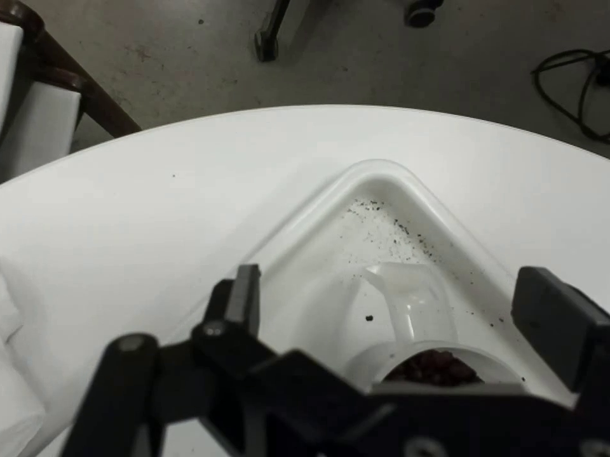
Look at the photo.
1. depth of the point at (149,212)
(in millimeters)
~301 millimeters
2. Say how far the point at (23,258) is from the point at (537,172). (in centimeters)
~34.3 centimeters
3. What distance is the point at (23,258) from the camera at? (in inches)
~11.4 inches
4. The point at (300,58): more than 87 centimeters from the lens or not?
Yes
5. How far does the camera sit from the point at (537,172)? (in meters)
~0.323 meters
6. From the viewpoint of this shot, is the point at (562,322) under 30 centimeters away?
Yes
